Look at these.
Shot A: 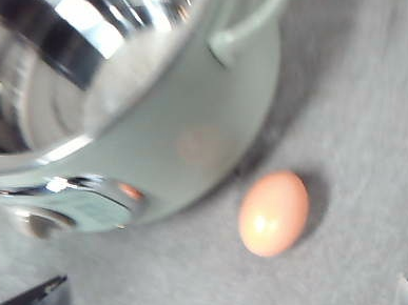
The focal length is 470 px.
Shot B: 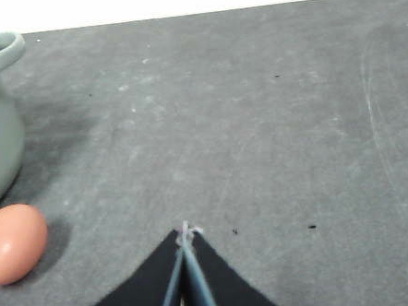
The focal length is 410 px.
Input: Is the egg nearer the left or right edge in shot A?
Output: right
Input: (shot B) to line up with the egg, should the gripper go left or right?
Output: left
